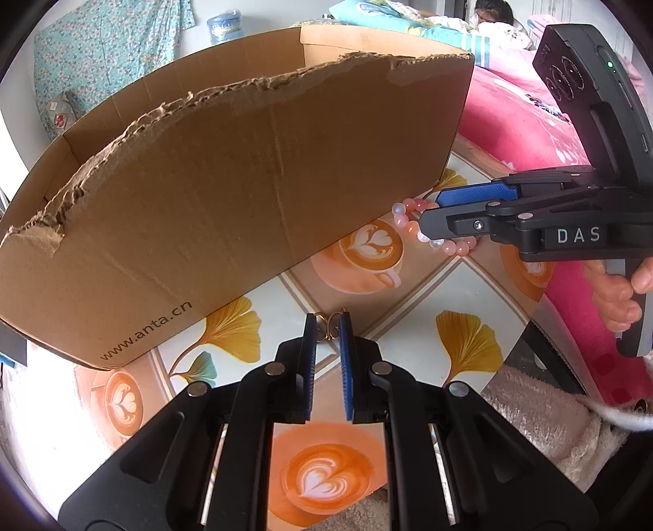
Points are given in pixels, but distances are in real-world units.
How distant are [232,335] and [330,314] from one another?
0.187ft

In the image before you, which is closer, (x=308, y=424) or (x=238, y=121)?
(x=238, y=121)

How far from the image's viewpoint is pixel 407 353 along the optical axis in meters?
0.120

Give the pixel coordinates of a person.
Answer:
[494,16]

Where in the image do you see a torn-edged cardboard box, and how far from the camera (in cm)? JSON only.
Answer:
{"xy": [229, 196], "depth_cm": 8.8}

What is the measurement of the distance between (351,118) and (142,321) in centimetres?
14.2

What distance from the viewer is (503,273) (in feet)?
0.467

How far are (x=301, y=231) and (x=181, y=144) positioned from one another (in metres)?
0.080

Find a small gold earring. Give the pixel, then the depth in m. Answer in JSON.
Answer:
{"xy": [331, 326], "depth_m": 0.131}

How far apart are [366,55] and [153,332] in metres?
0.170

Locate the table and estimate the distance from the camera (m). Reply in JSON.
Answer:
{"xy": [408, 326], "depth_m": 0.128}

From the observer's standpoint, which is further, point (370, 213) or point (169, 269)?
point (370, 213)

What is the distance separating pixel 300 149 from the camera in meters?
0.091

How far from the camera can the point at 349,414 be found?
0.070 m

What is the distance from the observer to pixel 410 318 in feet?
0.430

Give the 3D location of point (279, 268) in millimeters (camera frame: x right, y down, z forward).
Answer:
(-28, 5, 145)

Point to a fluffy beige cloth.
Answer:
(550,413)

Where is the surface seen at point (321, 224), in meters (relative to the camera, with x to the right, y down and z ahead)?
(-0.004, -0.020, 0.137)

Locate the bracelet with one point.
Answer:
(414, 227)

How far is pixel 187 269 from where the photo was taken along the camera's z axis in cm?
10.1

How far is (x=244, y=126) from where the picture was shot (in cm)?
7.0

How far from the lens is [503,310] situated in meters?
0.128

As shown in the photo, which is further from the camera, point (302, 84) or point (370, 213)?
point (370, 213)
